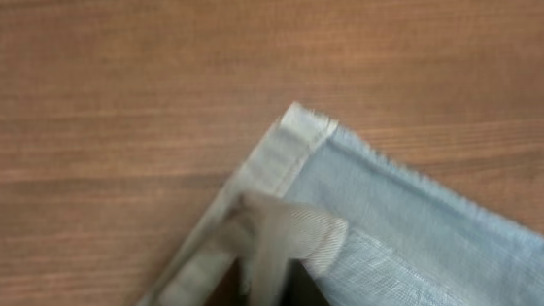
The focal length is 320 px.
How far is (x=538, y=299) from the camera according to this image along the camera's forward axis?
8.30 inches

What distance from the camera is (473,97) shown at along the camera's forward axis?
9.81 inches

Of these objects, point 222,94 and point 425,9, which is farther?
point 425,9

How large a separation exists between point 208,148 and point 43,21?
6.00 inches

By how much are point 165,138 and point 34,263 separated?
0.353ft

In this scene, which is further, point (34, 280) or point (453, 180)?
point (453, 180)

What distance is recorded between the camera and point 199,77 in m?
0.228

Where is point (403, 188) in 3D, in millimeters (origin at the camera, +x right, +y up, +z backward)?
(92, -25, -220)

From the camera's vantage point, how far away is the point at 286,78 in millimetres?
235

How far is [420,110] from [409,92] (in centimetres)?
1.6

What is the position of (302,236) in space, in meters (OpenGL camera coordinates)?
(0.020, -0.054, -0.205)

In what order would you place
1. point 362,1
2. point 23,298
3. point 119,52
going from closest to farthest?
1. point 23,298
2. point 119,52
3. point 362,1

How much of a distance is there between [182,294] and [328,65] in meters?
0.189

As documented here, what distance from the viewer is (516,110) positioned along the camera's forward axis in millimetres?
251

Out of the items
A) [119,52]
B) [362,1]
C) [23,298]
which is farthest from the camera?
[362,1]

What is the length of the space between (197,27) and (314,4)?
0.095 metres

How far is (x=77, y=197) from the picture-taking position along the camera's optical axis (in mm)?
197

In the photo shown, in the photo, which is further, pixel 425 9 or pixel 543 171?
pixel 425 9

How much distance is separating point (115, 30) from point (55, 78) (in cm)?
5.3

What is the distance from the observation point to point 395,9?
0.263 m

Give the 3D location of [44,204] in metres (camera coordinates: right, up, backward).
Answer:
(-0.143, -0.032, -0.194)

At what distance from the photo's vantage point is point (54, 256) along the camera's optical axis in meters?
0.187

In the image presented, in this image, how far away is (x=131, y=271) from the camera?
18.9 centimetres
